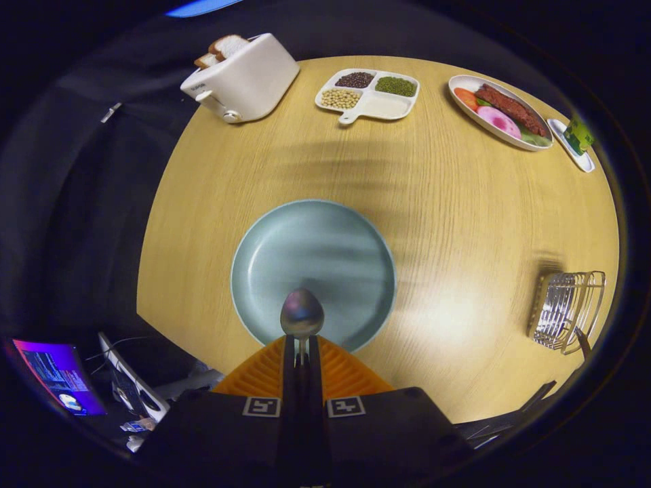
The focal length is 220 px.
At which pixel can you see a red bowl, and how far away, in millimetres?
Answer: No red bowl in view, so I can't say.
distance from camera to the plate located at [312, 271]?
Answer: roughly 271 mm
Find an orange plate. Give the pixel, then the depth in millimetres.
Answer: I'd need a view that shows the orange plate, and this one doesn't.
